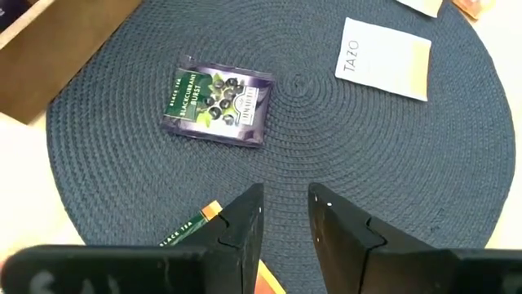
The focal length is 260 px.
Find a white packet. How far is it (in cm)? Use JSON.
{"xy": [383, 60], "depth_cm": 23.6}
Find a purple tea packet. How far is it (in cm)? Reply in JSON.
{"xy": [217, 103], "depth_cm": 20.9}
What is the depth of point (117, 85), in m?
0.207
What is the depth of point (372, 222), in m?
0.071
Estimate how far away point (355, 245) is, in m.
0.066
